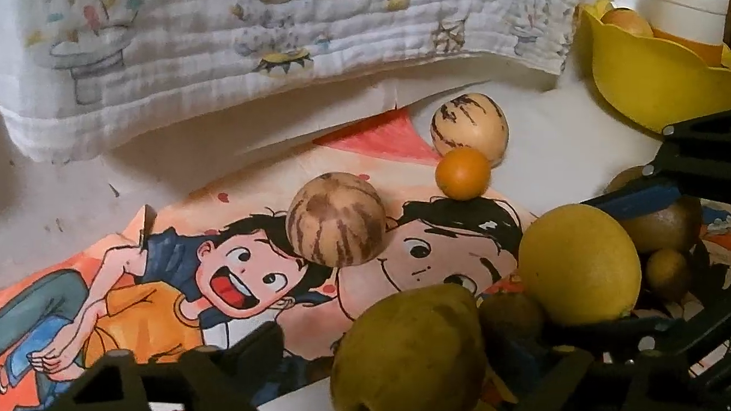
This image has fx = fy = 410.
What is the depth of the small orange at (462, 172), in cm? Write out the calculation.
Real size ~ 3.3 cm
Endpoints: (462, 147), (462, 200)
Size in the image = 200 - 147 = 53 px
Distance from the camera = focal length * real size / size in the image = 410 * 3.3 / 53 = 25.5 cm
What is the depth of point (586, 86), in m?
0.40
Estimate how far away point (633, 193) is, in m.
0.17
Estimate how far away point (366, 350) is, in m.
0.12
